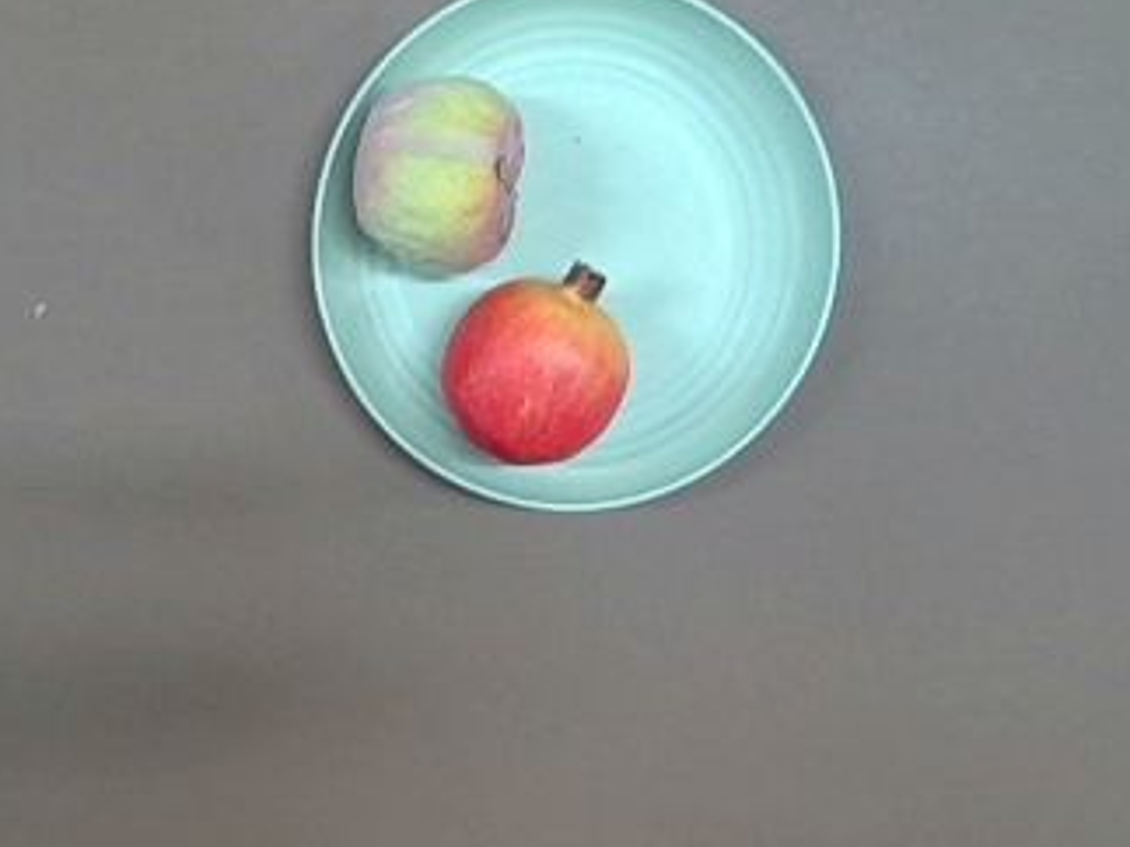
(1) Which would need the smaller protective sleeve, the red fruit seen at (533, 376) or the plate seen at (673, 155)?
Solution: the red fruit
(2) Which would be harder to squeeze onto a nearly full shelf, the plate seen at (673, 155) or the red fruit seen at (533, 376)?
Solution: the plate
